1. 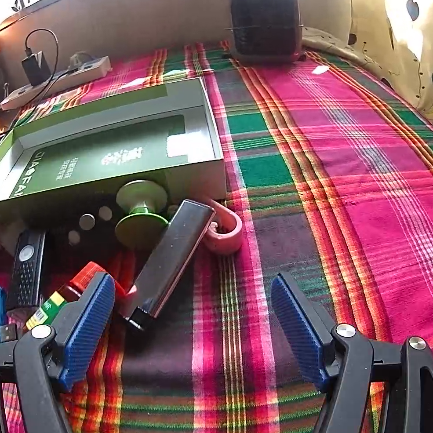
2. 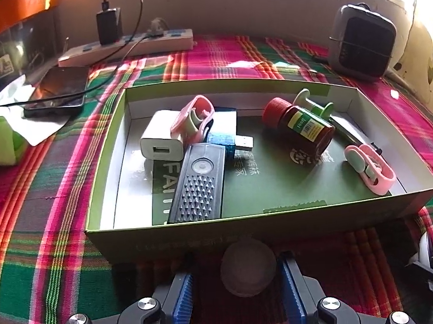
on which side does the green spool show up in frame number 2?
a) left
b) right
b

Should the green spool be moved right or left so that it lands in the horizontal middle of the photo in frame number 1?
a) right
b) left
a

